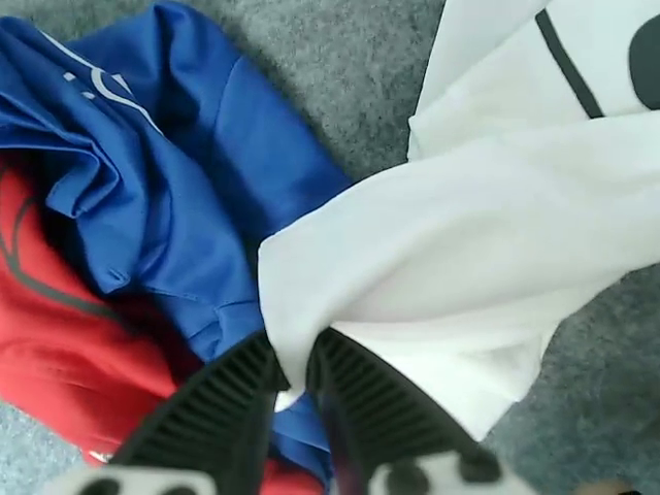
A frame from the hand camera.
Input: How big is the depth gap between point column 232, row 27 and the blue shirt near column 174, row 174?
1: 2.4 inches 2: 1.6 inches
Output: 2
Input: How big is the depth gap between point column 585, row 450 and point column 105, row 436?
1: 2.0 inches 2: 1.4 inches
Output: 2
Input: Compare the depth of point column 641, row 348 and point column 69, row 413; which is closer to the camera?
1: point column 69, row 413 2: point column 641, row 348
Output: 1
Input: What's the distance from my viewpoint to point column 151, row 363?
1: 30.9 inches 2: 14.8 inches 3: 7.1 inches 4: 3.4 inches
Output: 3
